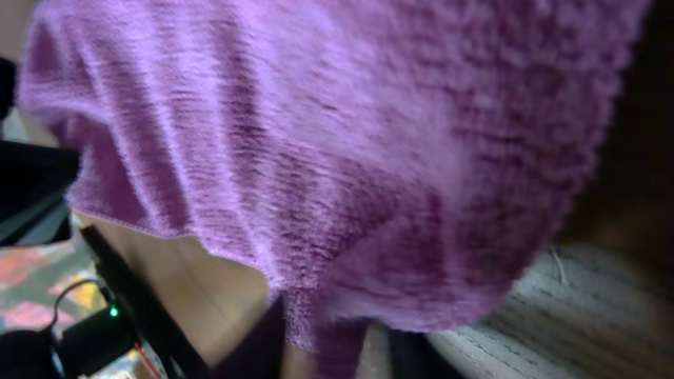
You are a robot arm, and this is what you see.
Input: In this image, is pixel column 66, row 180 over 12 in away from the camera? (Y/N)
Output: N
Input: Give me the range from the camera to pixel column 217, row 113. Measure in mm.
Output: About 115 mm from the camera.
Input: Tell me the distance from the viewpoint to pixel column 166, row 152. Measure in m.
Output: 0.151 m from the camera.
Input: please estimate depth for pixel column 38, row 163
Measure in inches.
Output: It's about 7.5 in away.
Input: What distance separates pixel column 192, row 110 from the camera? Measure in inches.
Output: Roughly 5.0 in.
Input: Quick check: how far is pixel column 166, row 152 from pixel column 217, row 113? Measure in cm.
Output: approx 5.1 cm
